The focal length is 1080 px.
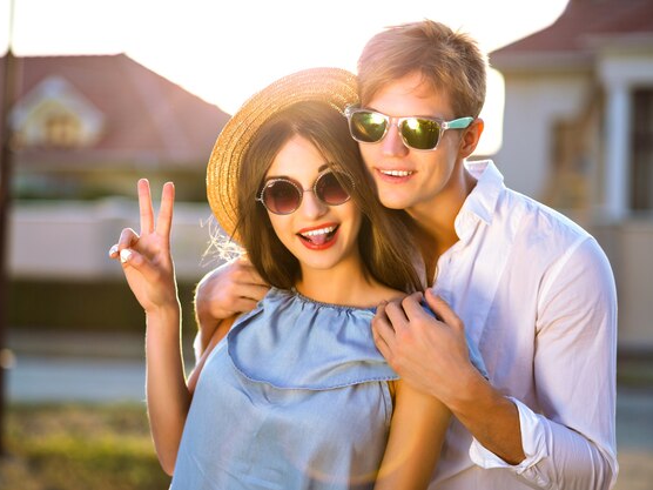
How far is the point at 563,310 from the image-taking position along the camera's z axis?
2592 millimetres

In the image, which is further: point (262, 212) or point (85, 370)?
point (85, 370)

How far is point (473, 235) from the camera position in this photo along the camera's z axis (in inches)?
108

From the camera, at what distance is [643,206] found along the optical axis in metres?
16.5

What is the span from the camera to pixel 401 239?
2826 mm

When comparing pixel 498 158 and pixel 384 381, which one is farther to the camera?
pixel 498 158

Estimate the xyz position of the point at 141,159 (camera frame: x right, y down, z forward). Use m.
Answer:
(-4.60, -2.13, 26.80)

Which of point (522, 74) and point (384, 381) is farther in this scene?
point (522, 74)

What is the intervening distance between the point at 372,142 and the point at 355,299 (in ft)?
1.40

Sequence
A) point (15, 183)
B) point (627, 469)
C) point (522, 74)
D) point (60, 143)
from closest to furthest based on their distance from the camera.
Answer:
1. point (627, 469)
2. point (522, 74)
3. point (15, 183)
4. point (60, 143)

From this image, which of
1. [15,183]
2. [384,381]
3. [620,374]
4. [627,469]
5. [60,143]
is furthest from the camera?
[60,143]

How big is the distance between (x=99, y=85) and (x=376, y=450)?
91.7 feet

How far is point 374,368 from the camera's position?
8.45 ft

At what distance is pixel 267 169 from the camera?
2788 mm

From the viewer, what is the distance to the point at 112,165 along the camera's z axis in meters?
27.8

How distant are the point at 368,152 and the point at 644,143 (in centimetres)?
1450

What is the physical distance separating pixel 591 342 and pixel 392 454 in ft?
1.80

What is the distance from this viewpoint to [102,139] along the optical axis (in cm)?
2824

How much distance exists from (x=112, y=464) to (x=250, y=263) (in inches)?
197

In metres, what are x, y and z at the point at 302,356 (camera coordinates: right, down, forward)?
(-0.06, 0.28, 2.68)

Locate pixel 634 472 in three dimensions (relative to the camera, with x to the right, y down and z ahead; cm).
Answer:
(228, 169, 800)

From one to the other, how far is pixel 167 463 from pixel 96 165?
25926 mm

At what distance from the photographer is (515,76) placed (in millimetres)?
17380
